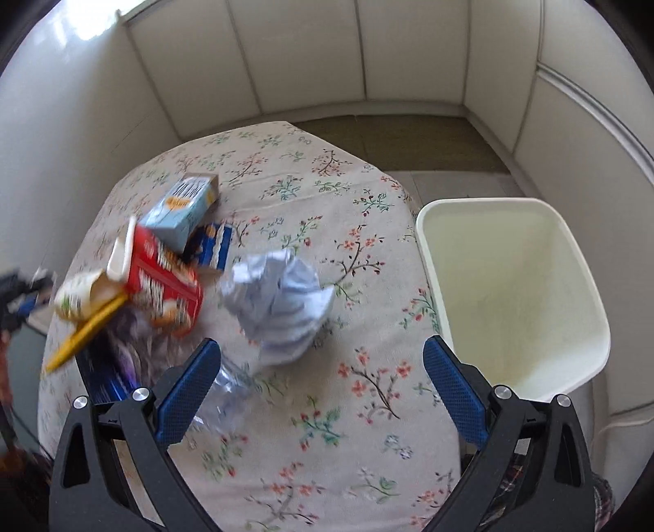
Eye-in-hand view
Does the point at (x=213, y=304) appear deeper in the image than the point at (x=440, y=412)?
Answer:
Yes
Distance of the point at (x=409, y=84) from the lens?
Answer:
70.1 cm
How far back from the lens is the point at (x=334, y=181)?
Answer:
28.6 cm
